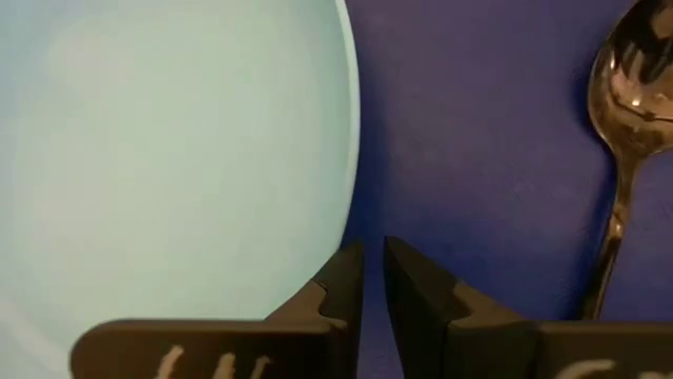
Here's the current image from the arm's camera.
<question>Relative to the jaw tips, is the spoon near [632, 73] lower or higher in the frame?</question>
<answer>Higher</answer>
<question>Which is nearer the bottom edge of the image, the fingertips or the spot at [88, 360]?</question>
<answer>The spot at [88, 360]</answer>
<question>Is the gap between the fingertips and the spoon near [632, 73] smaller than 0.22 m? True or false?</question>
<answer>True</answer>
